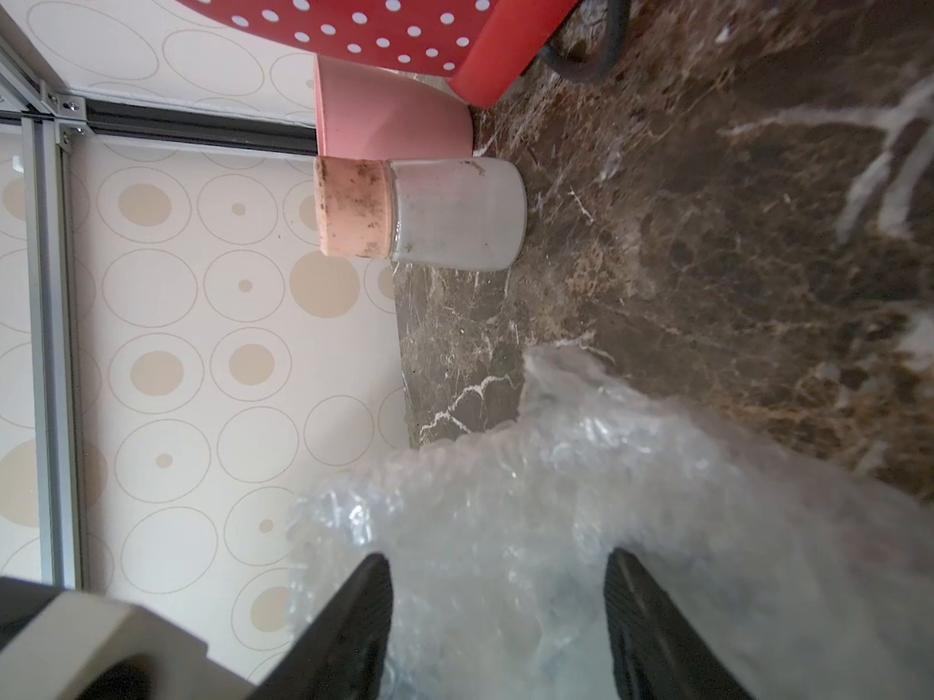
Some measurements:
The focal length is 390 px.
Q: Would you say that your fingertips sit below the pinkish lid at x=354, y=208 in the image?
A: Yes
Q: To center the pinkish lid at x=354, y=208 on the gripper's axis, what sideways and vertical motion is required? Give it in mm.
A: 74 millimetres to the left and 58 millimetres up
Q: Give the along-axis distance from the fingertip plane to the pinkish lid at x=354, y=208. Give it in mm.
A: About 142 millimetres
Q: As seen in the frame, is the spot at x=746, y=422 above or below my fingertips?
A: Above
